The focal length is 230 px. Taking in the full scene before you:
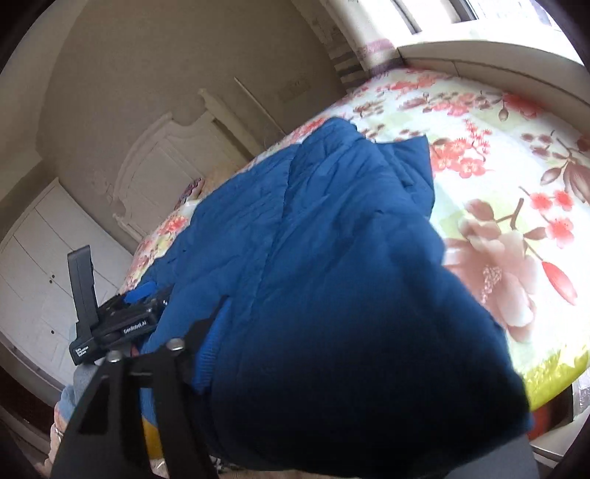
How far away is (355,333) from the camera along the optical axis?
0.075 meters

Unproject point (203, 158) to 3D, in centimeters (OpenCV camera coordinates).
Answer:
(-56.7, -53.3, 128.7)

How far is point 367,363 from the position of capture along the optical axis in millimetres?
64

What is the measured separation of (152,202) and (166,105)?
79.5 centimetres

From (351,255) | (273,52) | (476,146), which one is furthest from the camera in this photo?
(273,52)

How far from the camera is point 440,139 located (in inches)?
6.79

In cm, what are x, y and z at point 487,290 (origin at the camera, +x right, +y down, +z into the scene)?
(9.8, 2.4, 8.3)

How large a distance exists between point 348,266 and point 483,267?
7.8cm

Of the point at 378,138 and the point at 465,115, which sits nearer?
the point at 465,115

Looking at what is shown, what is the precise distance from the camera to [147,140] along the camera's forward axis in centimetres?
118.5

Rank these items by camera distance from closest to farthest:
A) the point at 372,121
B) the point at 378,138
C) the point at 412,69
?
the point at 378,138
the point at 372,121
the point at 412,69

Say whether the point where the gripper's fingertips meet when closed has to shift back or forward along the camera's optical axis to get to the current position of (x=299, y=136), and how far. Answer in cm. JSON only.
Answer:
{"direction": "forward", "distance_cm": 32.0}

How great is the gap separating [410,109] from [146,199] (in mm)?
1857

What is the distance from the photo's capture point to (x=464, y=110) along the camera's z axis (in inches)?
6.77

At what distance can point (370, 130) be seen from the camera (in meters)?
0.272

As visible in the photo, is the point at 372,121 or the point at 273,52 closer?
the point at 372,121

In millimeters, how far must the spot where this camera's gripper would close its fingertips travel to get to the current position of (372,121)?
289

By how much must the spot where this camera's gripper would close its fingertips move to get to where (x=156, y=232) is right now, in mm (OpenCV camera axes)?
(-467, -73, 545)

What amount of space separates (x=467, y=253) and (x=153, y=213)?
198.0 centimetres

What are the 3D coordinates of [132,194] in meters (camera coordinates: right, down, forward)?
(-1.312, -0.401, 1.497)

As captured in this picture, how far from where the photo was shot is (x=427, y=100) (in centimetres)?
23.3

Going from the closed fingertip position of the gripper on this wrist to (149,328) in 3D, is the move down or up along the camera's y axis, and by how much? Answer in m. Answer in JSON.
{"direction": "down", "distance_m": 0.041}

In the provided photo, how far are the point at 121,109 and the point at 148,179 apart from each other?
60.0 cm

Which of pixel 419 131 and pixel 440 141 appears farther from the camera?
pixel 419 131

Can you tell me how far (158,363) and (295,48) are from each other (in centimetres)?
130.8

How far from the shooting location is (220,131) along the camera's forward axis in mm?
1167

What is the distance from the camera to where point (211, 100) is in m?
1.019
